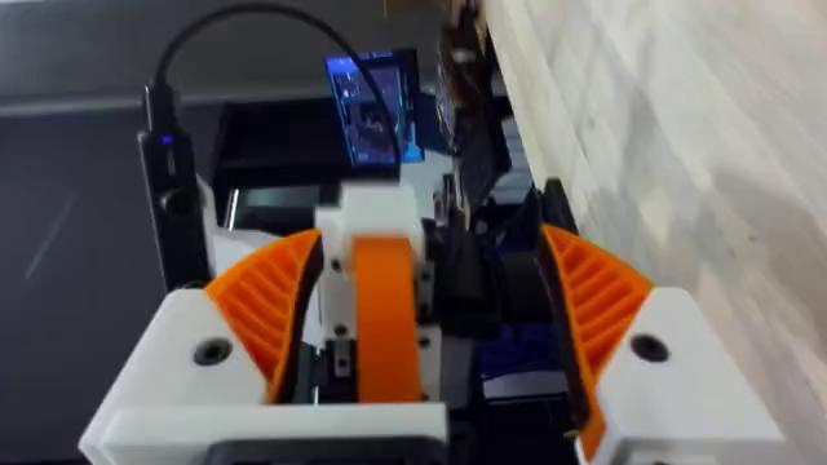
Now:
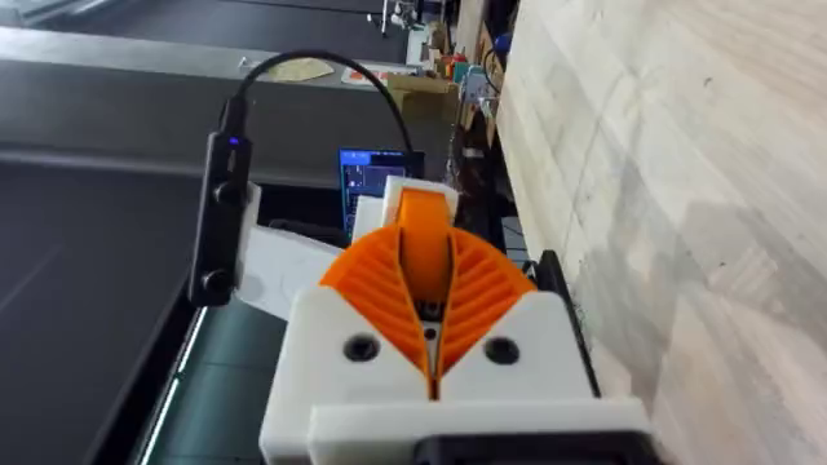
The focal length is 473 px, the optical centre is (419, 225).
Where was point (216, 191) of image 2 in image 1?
[162, 201]
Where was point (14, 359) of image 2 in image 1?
[64, 312]
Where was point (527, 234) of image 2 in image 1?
[528, 149]
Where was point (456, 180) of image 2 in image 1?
[450, 88]
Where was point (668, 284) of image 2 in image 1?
[687, 246]
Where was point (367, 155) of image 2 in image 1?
[355, 61]
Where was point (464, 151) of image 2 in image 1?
[454, 55]
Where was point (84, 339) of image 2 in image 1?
[121, 285]
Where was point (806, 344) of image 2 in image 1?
out of view
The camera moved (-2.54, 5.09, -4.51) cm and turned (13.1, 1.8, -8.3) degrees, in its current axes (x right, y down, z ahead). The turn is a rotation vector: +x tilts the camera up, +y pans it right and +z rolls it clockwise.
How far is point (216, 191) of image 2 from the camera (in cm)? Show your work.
Match in image 1: (162, 201)
Lens distortion: small
Corrected for the turn = (162, 201) rotated by (-13.1, -1.8, 8.3) degrees = (139, 271)
Parallax in y = 271 - 191 = 80 px
Pixels from centre = 271 - 225 = 46 px
Depth = (focal length × move down - pixels from centre × move ahead) / parallax = (473 × 5.09 - 46 × (-4.51)) / 80 = (2407.57 - (-207.46)) / 80 = 2615.03 / 80 = 32.7 cm
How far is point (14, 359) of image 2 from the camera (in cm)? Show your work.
Match in image 1: (64, 312)
Lens distortion: small
Corrected for the turn = (64, 312) rotated by (-13.1, -1.8, 8.3) degrees = (0, 374)
Parallax in y = 374 - 359 = 15 px
Pixels from centre = 374 - 225 = 149 px
Depth = (focal length × move down - pixels from centre × move ahead) / parallax = (473 × 5.09 - 149 × (-4.51)) / 15 = (2407.57 - (-671.99)) / 15 = 3079.56 / 15 = 205.3 cm
